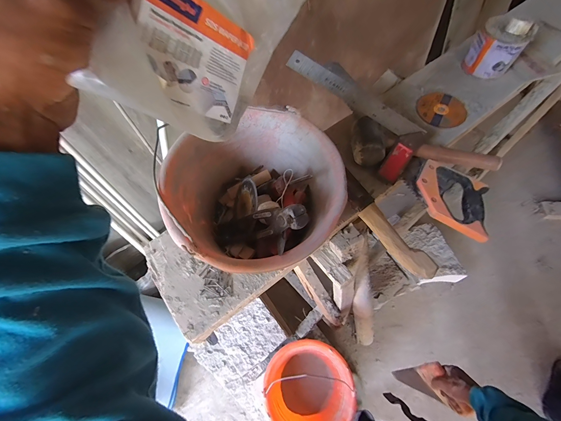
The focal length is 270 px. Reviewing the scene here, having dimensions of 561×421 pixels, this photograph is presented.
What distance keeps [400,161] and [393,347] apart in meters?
1.093

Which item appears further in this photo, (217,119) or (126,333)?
(217,119)

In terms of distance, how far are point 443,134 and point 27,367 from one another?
2.261 feet

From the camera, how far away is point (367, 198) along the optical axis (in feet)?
1.606

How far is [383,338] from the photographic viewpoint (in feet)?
4.151

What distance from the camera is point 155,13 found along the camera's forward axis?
0.181 m

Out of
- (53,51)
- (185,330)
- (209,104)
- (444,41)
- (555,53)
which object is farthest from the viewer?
(444,41)

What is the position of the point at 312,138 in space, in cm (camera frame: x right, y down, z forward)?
(4.6, -10.5, 39.0)

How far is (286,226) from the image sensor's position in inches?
12.12

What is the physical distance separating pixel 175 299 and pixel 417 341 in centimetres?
125.5

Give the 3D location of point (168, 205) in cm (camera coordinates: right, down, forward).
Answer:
(-13.6, -0.6, 32.4)

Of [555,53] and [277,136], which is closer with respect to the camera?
[277,136]

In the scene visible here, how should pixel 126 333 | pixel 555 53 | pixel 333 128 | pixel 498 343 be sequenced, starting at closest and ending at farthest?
pixel 126 333, pixel 333 128, pixel 555 53, pixel 498 343

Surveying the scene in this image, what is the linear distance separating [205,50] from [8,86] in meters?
0.135

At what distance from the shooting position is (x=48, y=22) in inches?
5.29

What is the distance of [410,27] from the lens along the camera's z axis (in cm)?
120.2

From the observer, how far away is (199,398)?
1.171 meters

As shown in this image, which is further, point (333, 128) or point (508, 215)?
point (508, 215)

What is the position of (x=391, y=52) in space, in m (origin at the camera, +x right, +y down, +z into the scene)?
(0.511, -0.730, 1.230)

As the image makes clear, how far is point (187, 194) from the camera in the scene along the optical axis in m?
0.389

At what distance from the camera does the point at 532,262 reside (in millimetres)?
1427

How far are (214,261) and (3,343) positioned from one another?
171mm

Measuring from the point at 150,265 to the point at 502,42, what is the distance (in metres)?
0.842
